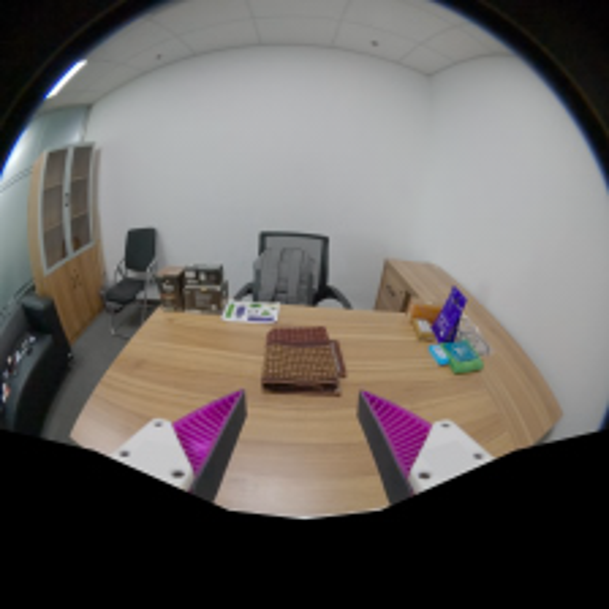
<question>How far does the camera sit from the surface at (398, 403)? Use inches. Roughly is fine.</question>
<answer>Approx. 20 in</answer>
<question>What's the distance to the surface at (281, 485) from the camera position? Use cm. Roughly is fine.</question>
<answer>Approx. 33 cm</answer>
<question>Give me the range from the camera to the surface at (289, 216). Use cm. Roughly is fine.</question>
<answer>Approx. 180 cm</answer>
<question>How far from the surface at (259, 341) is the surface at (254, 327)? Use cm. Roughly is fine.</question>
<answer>Approx. 7 cm</answer>
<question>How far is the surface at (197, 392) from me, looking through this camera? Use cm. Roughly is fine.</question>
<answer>Approx. 49 cm</answer>
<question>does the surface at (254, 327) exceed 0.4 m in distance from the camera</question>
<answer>Yes</answer>
